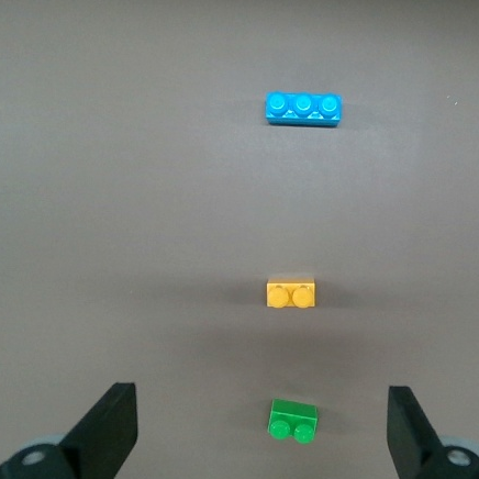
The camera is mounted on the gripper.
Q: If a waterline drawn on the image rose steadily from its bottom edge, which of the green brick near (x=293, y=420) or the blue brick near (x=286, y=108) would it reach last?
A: the blue brick
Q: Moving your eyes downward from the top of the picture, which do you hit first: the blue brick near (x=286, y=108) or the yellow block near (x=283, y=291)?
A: the blue brick
